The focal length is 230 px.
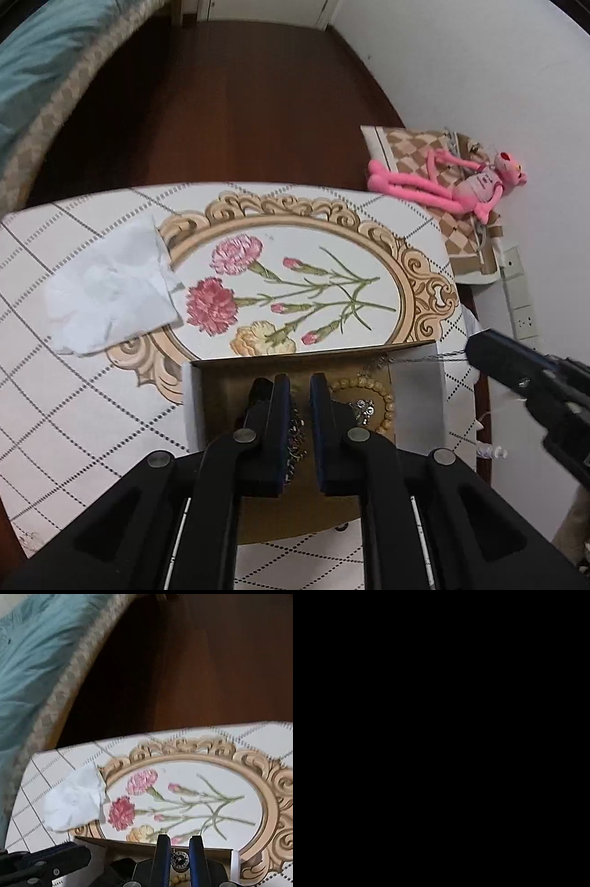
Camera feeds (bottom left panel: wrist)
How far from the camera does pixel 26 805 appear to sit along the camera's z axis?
0.405 m

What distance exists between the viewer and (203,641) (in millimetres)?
1222

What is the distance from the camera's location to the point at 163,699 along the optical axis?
1.059m

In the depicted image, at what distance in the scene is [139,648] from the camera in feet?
4.698

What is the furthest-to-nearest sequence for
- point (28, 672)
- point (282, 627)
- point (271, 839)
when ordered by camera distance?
point (282, 627) → point (28, 672) → point (271, 839)

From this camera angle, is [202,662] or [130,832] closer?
[130,832]

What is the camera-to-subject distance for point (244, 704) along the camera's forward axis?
866 mm

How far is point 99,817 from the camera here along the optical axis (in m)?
0.315

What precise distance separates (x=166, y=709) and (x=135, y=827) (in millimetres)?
775

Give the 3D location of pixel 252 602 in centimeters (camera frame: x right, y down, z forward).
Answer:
(70.1, -103.9, 133.9)

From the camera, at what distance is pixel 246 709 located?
0.848 metres

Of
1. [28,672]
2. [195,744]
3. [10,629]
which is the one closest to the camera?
[195,744]

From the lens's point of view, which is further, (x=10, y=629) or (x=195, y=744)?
(x=10, y=629)

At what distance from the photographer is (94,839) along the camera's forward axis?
0.745 feet

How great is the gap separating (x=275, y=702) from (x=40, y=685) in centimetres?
82.1

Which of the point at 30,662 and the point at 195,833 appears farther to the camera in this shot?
the point at 30,662

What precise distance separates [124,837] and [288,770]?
0.734 ft

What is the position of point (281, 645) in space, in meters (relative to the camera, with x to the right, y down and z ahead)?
(0.660, -0.526, 0.987)

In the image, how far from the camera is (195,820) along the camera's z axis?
25.6cm

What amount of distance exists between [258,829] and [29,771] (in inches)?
17.58

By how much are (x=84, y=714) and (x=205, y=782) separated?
1070mm

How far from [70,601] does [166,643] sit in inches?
27.53

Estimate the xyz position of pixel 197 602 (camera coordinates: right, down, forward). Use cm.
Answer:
(35.8, -113.0, 160.0)
